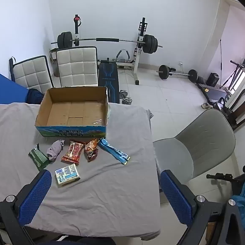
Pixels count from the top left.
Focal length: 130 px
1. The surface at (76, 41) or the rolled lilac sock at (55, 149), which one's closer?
The rolled lilac sock at (55, 149)
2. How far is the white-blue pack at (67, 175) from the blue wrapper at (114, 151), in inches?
About 7.8 in
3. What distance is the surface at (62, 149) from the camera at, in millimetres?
About 472 mm
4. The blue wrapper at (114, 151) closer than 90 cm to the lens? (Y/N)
Y
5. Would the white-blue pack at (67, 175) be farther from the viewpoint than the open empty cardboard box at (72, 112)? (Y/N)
N
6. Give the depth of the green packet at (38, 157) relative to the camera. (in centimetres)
About 41.7 cm
